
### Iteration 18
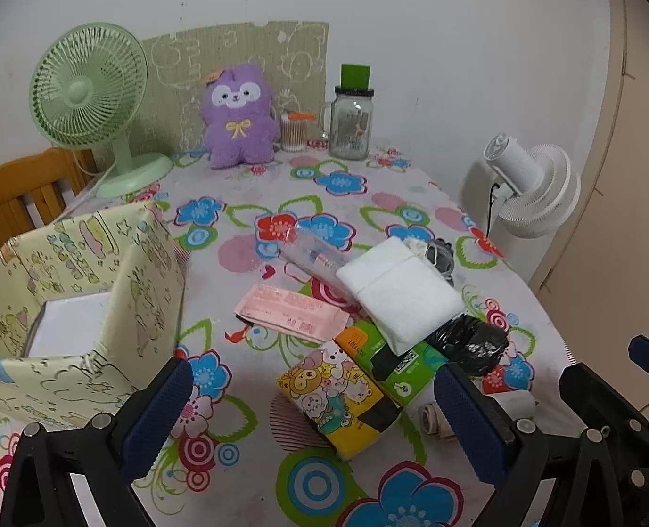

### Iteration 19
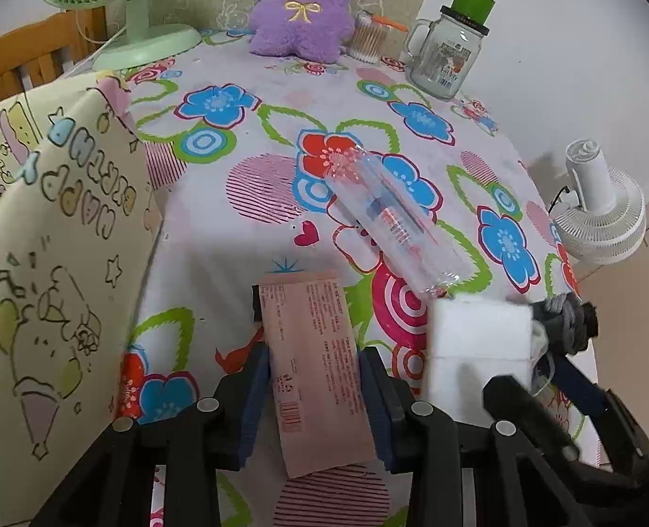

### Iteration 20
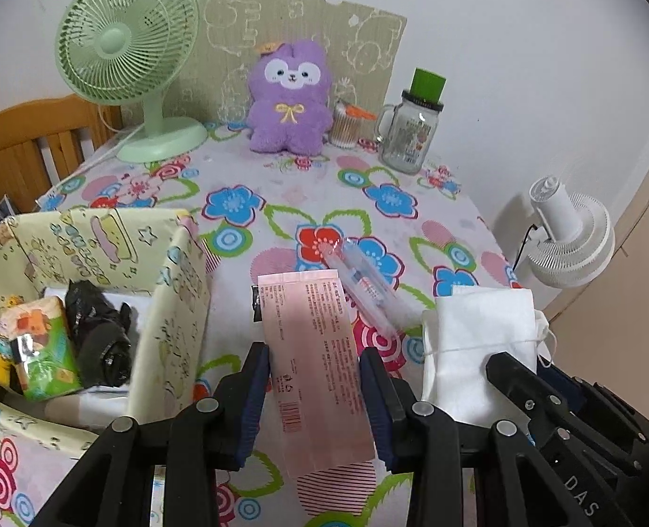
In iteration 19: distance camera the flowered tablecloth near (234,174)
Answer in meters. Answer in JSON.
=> {"value_m": 0.179}
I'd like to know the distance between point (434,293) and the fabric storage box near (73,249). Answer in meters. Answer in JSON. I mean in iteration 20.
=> {"value_m": 0.341}
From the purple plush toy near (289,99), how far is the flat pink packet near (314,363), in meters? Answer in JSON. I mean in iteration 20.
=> {"value_m": 0.410}
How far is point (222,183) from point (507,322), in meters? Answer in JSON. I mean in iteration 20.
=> {"value_m": 0.356}
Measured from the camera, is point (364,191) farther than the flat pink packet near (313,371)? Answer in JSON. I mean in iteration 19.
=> {"value": true}
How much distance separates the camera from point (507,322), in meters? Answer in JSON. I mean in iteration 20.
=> {"value_m": 0.137}
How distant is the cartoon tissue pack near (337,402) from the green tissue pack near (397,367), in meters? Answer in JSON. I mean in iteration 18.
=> {"value_m": 0.049}
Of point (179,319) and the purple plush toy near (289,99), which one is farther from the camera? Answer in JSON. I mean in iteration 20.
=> {"value": "purple plush toy near (289,99)"}
